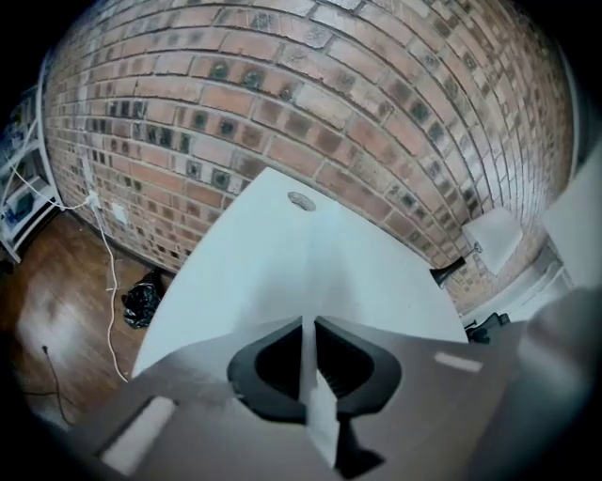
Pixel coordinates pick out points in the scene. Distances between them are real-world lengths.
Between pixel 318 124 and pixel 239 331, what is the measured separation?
0.348m

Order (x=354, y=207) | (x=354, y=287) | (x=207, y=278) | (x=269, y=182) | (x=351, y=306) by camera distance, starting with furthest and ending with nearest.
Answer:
(x=354, y=207) > (x=269, y=182) > (x=354, y=287) > (x=351, y=306) > (x=207, y=278)

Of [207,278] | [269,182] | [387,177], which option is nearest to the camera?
[207,278]

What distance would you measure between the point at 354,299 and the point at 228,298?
131mm

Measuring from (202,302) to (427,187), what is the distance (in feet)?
1.653

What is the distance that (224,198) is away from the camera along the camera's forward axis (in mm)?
344

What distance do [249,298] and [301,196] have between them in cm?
21.2

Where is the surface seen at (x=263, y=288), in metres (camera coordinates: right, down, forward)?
(-0.037, 0.039, 0.122)

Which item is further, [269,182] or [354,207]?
[354,207]

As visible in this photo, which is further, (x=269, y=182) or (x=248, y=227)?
(x=269, y=182)

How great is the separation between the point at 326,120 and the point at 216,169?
10.72 inches

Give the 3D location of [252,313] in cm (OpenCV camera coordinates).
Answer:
(-4.3, 5.6, 10.8)

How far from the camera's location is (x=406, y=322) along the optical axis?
175 mm

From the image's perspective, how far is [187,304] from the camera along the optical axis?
0.245ft

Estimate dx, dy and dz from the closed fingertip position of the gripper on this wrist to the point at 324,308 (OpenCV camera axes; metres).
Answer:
(0.011, 0.008, 0.021)

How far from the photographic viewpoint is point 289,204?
222mm

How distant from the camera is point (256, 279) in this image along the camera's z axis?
11.4 centimetres

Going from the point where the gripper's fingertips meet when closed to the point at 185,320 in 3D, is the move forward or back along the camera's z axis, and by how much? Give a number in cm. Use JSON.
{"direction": "back", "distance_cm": 4.2}

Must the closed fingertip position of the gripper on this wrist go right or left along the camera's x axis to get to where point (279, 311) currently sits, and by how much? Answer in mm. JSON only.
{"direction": "left", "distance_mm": 30}

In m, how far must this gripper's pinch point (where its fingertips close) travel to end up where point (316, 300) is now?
0.023

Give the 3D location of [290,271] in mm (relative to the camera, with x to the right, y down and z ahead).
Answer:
(-15, 25, 139)

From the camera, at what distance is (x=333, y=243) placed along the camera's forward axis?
20.9 cm

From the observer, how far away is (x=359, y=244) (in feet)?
0.833

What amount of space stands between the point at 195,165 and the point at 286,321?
40.6 centimetres

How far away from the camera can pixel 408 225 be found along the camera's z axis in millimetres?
394

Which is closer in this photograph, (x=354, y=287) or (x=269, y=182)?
(x=354, y=287)

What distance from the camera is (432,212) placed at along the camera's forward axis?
1.162ft
